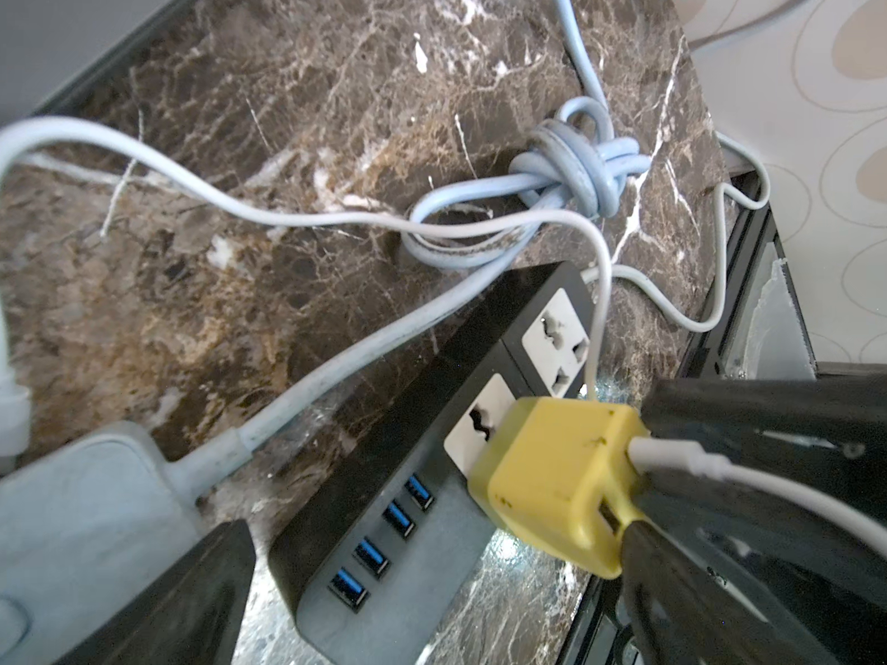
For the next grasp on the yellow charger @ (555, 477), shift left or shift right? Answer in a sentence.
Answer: Relative to the end effector, the yellow charger @ (555, 477) falls on the right.
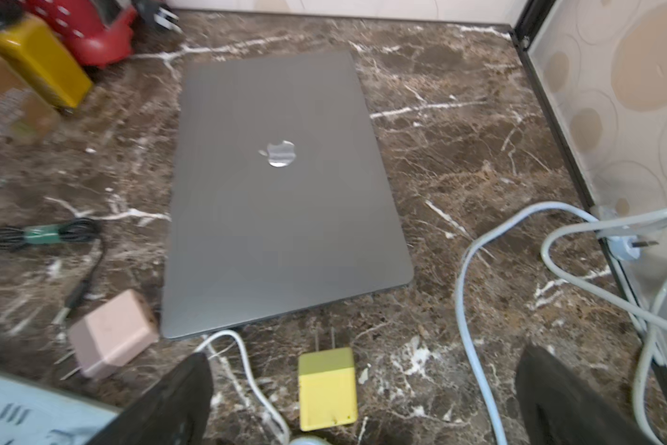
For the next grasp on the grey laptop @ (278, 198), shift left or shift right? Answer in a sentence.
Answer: Relative to the end effector, the grey laptop @ (278, 198) falls on the left.
